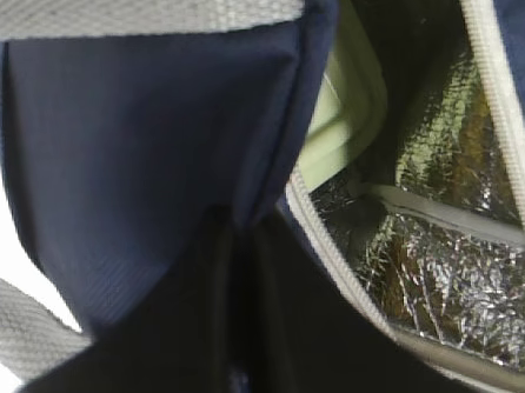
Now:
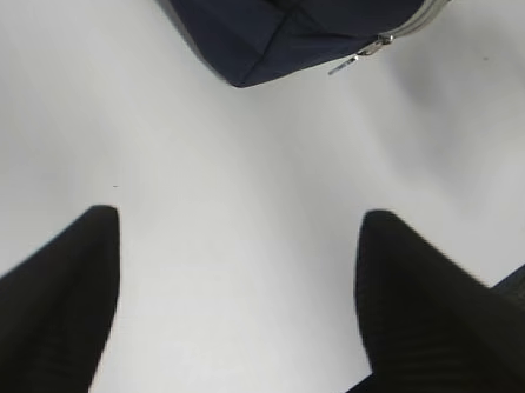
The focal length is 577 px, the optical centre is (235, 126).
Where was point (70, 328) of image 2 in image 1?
on the gripper
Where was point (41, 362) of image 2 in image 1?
on the gripper
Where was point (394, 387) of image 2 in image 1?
on the gripper
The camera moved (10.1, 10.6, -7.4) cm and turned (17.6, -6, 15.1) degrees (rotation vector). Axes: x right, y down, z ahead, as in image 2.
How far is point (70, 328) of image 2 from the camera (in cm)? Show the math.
In image 1: it moves with the camera, so can't triangulate
Depth ~ 8.8 cm
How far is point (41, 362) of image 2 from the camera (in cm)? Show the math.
In image 1: it moves with the camera, so can't triangulate
Depth ~ 7.5 cm
